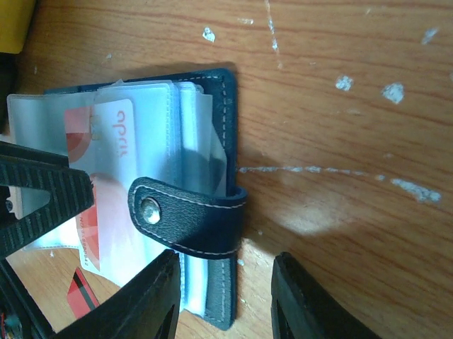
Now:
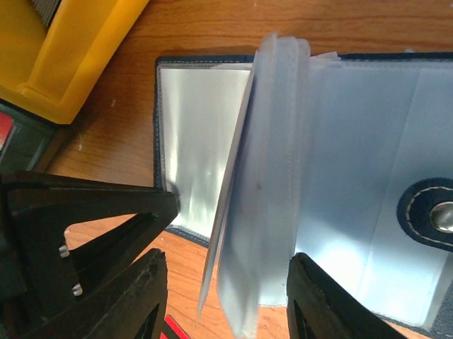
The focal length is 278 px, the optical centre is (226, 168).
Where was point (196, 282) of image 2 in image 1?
hidden
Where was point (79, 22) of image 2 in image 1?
out of view
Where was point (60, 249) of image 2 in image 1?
moved
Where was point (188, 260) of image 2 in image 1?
hidden
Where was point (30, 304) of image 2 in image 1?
out of view
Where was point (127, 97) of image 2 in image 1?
[43, 65]
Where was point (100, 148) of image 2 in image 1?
hidden
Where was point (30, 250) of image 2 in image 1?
out of view
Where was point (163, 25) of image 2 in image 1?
out of view
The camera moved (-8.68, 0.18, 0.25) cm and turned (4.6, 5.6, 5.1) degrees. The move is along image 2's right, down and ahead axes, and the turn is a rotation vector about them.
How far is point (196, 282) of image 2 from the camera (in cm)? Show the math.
Match in image 1: hidden, so can't triangulate
Depth ≈ 17.2 cm
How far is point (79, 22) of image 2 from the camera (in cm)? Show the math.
Match in image 1: out of view, so can't triangulate
Depth ≈ 12.9 cm
